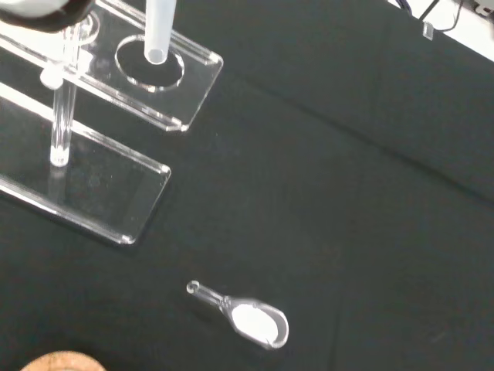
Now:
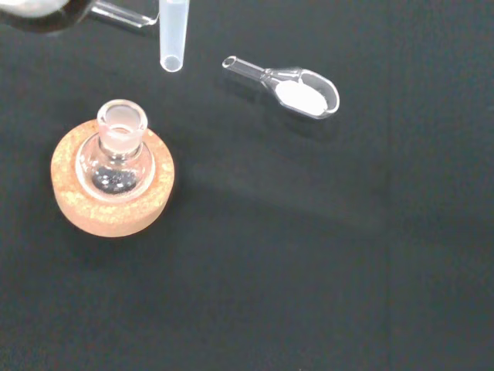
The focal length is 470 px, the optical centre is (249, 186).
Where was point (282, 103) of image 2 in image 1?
[236, 329]
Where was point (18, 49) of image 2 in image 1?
[1, 262]
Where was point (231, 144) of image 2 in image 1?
[178, 370]
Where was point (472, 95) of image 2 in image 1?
[419, 327]
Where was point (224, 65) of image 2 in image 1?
[188, 289]
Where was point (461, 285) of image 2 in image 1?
out of view
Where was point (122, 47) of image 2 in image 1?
[97, 263]
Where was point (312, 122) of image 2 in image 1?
[261, 349]
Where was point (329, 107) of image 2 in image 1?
[279, 337]
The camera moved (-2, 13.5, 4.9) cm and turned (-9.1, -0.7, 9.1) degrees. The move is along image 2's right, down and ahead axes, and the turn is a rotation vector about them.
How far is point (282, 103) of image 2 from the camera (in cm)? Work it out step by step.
Match in image 1: (236, 329)
Lens distortion: small
Without the rotation = (236, 329) rotated by (9.1, 0.7, -9.1) degrees = (258, 251)
Disparity in y = 251 − 103 = 148 px
Pixels from centre = 251 − 186 = 65 px
Depth = (focal length × move down − pixels from centre × move ahead) ÷ disparity = (470 × 13.5 − 65 × 4.9) ÷ 148 = (6345 − 318.5) ÷ 148 = 6026.5 ÷ 148 = 40.7 cm
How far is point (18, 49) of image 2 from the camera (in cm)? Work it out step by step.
Match in image 1: (1, 262)
Lens distortion: small
Without the rotation = (1, 262) rotated by (9.1, 0.7, -9.1) degrees = (22, 223)
Disparity in y = 223 − 49 = 174 px
Pixels from centre = 223 − 186 = 37 px
Depth = (focal length × move down − pixels from centre × move ahead) ÷ disparity = (470 × 13.5 − 37 × 4.9) ÷ 174 = (6345 − 181.3) ÷ 174 = 6163.7 ÷ 174 = 35.4 cm
